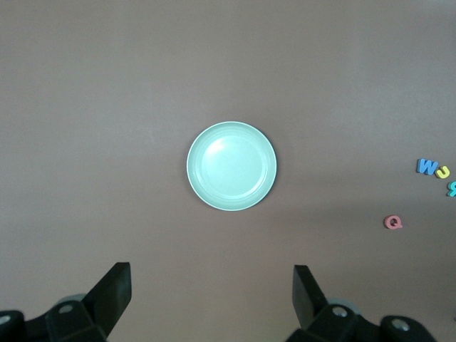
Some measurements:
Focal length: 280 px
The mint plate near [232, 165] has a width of 20 centimeters.
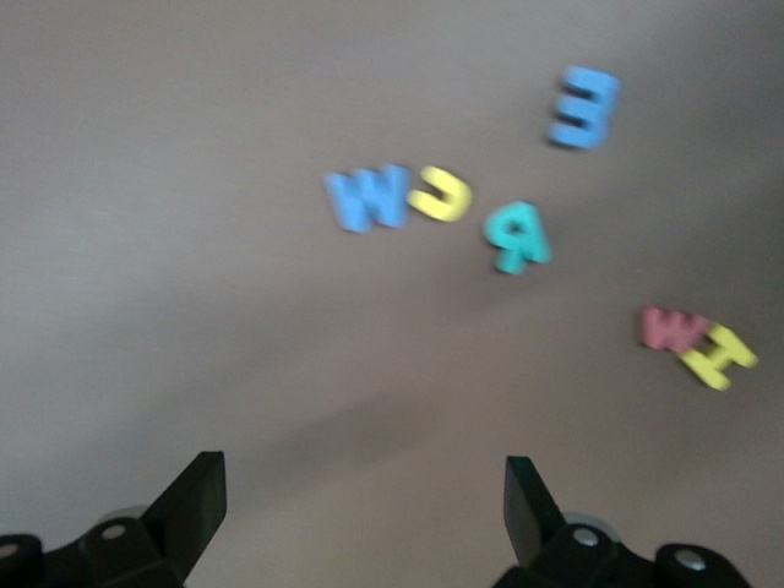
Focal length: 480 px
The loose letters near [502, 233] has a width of 3 centimeters.
